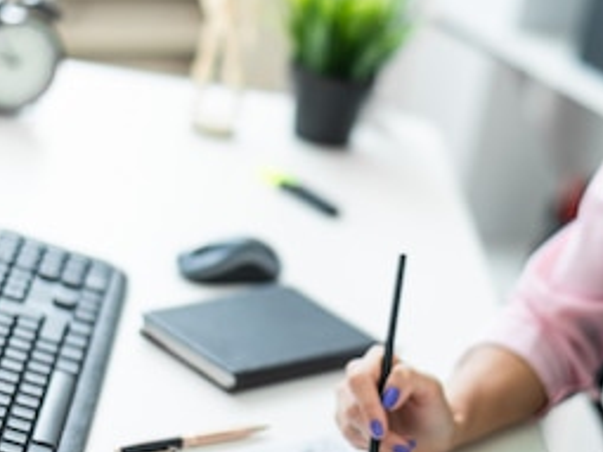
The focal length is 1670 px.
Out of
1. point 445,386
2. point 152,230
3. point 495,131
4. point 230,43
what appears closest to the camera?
point 445,386

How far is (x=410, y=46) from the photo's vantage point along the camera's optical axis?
9.73 ft

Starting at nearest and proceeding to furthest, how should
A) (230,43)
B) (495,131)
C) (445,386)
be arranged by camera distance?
(445,386), (230,43), (495,131)

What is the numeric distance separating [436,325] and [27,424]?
51cm

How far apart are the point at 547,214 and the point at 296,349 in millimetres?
1446

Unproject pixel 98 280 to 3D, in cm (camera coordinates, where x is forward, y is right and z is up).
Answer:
(161, -19, -5)

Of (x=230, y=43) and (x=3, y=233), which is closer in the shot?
(x=3, y=233)

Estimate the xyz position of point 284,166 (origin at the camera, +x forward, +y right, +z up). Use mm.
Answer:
(2012, -20, 71)

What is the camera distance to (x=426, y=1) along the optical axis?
2.71m

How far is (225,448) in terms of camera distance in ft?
4.54

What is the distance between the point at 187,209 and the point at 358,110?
0.35 m

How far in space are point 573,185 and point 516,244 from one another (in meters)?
0.20

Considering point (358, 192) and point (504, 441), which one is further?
point (358, 192)

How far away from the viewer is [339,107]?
6.81 feet

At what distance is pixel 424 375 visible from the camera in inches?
56.0

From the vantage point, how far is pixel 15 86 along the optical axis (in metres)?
1.97

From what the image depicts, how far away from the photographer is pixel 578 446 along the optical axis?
2523 mm

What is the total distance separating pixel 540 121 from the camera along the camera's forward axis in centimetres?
293

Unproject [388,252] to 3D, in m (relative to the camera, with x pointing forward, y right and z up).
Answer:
(1.83, 0.10, -0.03)

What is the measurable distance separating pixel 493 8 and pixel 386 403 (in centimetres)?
135

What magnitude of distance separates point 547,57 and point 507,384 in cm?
109

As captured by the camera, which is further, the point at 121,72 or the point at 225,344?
the point at 121,72

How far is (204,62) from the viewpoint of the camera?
2075 millimetres
